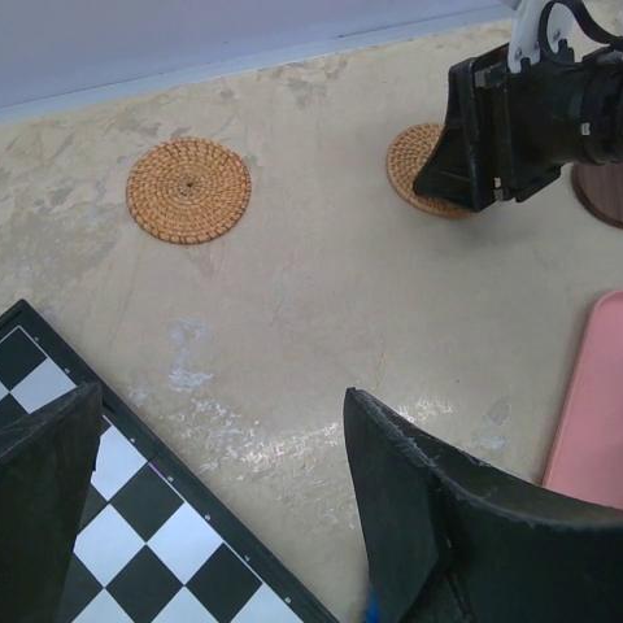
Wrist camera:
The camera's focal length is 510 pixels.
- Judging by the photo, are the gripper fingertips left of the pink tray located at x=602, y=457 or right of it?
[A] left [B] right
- A
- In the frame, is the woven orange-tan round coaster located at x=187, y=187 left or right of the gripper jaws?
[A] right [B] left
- B
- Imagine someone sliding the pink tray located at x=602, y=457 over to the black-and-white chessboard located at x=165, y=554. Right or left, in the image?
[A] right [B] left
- B
